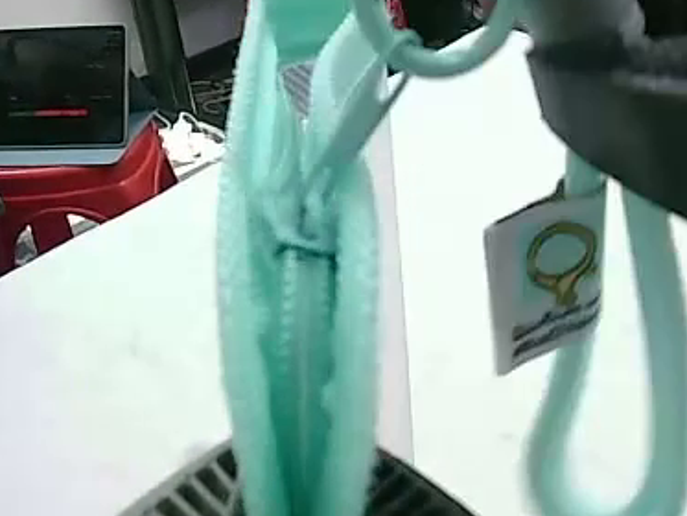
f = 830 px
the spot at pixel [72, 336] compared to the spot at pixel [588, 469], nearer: the spot at pixel [588, 469]
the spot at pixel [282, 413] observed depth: 10.5 centimetres
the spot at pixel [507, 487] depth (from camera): 33.0 centimetres
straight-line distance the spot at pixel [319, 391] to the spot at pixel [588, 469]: 26.3 centimetres
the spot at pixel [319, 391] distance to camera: 10.5 centimetres
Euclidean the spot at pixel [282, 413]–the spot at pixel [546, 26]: 6.7 centimetres
